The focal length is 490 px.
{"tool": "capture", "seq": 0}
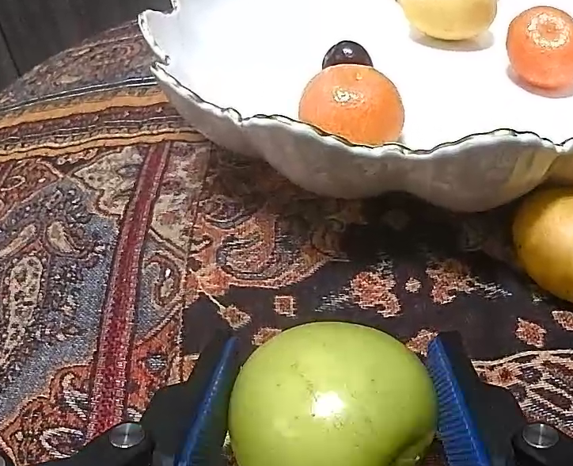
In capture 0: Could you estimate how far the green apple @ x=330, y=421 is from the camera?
88 millimeters
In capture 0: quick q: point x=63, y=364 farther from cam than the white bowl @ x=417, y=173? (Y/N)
Y
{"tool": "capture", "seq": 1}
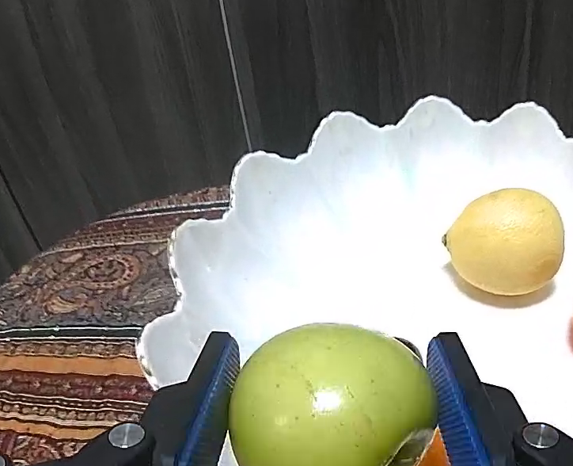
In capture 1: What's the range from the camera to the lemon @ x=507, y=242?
214 millimeters
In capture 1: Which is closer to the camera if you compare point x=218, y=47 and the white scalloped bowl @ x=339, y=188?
the white scalloped bowl @ x=339, y=188
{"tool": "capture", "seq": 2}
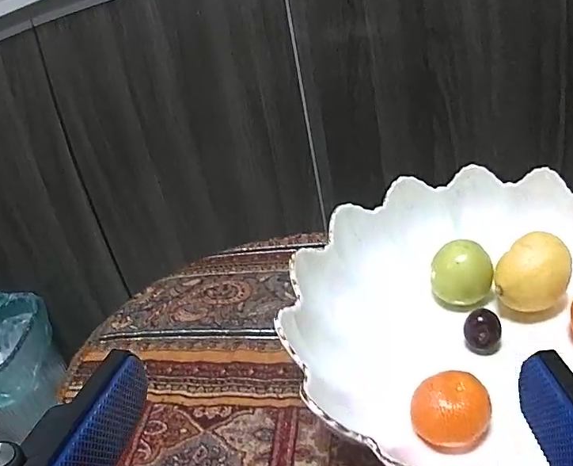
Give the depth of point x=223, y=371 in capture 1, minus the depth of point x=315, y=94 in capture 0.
-96 millimeters
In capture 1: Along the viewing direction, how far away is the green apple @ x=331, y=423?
87 millimeters
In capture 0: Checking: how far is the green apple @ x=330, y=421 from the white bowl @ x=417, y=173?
85 millimeters
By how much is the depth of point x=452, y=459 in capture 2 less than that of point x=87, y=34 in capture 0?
459 millimeters
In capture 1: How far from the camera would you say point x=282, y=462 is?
87 millimeters
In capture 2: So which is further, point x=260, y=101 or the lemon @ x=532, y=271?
point x=260, y=101
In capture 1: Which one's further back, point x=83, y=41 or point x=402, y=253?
point x=83, y=41
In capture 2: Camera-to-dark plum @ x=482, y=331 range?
295 millimeters
